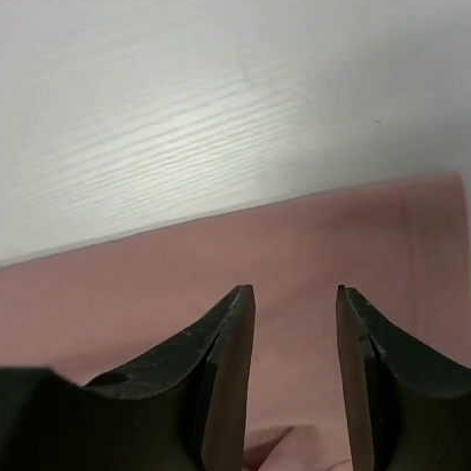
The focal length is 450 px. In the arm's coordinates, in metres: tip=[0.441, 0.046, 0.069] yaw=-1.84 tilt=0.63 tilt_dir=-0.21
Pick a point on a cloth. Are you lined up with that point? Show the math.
Cloth: at (79, 312)
Spot straight below the gripper: (301, 245)
Offset right in the picture ~ -0.113 m
Offset up in the picture ~ -0.035 m
Picture right, in the arm's axes = (cos(yaw), sin(yaw)) = (cos(-1.84), sin(-1.84)) = (-0.266, -0.964)
Picture up, in the arm's axes = (-sin(yaw), cos(yaw)) = (0.964, -0.266)
Move = offset right * picture right + offset up * picture up = -0.113 * (-0.266, -0.964) + (-0.035) * (0.964, -0.266) = (-0.004, 0.118) m
Target = tip + move = (0.441, 0.046) + (-0.004, 0.118) = (0.437, 0.164) m
Length of the move = sqrt((-0.004)**2 + 0.118**2) = 0.118 m
Lined up (within 0.02 m)? 0.118 >= 0.02, so no
